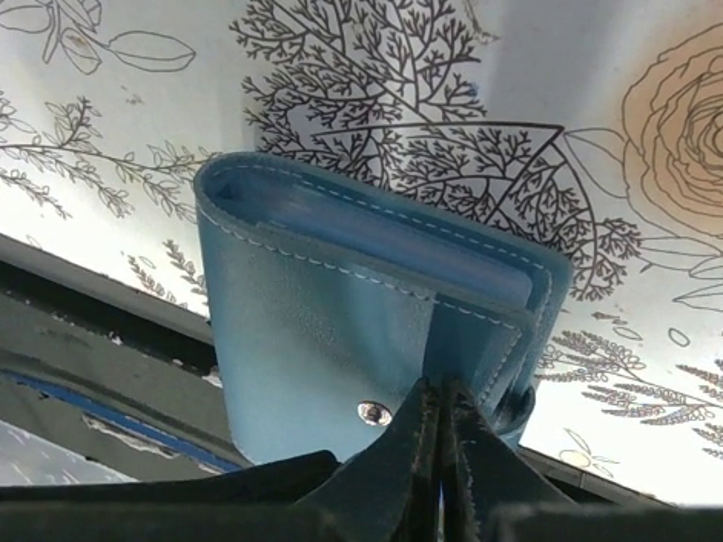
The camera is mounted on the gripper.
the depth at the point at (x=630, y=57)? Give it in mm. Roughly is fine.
96 millimetres
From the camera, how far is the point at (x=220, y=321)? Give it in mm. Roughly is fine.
162 millimetres
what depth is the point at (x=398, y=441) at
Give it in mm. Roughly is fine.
104 millimetres
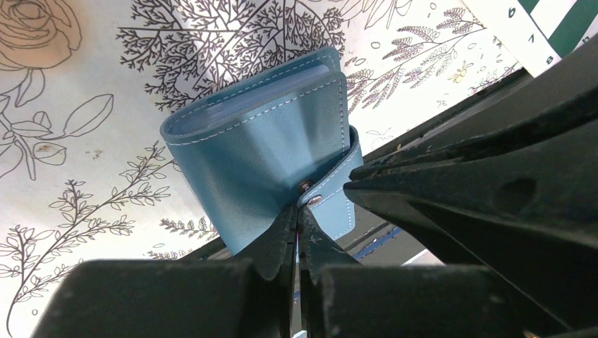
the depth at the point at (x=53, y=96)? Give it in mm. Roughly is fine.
94 millimetres
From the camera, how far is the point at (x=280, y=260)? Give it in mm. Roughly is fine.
80 millimetres
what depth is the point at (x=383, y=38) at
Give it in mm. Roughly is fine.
139 millimetres
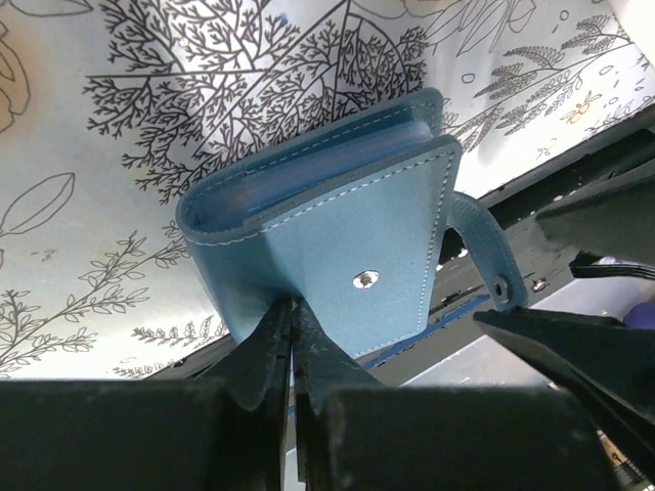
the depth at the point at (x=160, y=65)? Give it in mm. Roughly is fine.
85 millimetres
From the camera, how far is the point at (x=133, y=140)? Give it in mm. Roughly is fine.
93 millimetres
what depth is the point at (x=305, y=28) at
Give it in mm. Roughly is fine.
96 millimetres
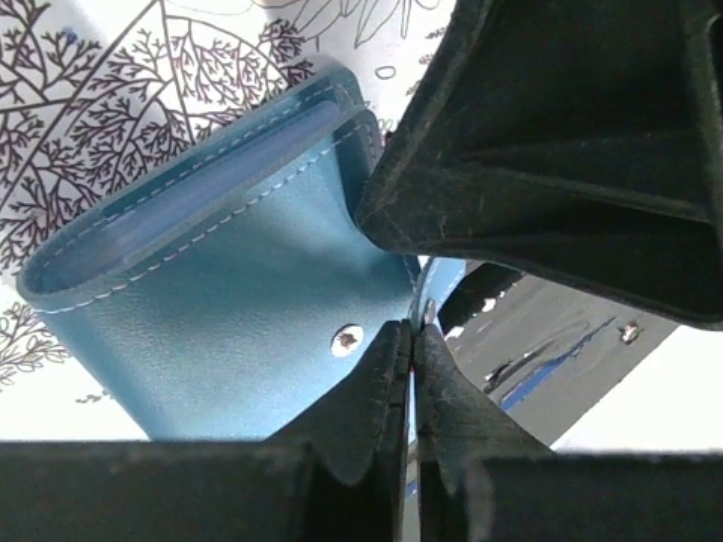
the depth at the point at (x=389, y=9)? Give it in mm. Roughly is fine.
138 millimetres
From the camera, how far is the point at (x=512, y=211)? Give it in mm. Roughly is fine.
115 millimetres
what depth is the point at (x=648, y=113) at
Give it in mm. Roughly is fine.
86 millimetres
